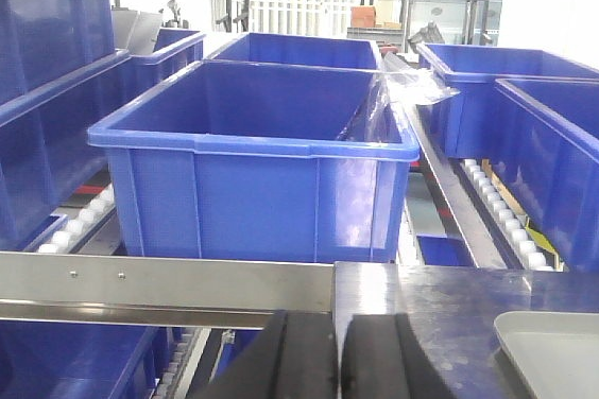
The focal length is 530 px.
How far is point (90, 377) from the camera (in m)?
1.210
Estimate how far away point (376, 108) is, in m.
0.784
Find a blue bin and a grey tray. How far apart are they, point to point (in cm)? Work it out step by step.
Blue bin: at (230, 163), depth: about 56.0 cm
Grey tray: at (574, 359), depth: about 41.0 cm
Gap in the image plane: about 33.7 cm
Depth gap = 56.0 - 41.0 = 15.0 cm
Total distance = sqrt(gap in the image plane^2 + depth gap^2) = sqrt(33.7^2 + 15.0^2) = 36.9 cm
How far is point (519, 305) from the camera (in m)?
0.503
